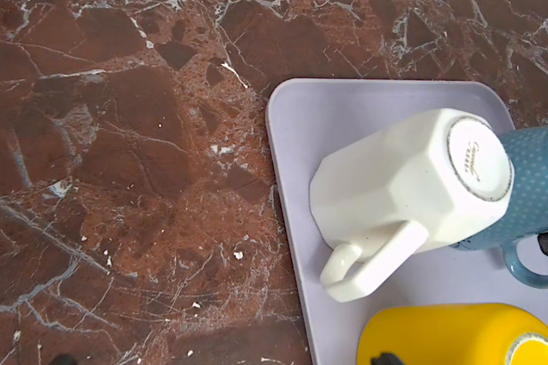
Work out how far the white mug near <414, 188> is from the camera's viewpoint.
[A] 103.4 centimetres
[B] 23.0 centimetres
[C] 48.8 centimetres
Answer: B
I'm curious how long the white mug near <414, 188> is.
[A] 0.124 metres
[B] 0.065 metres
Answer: A
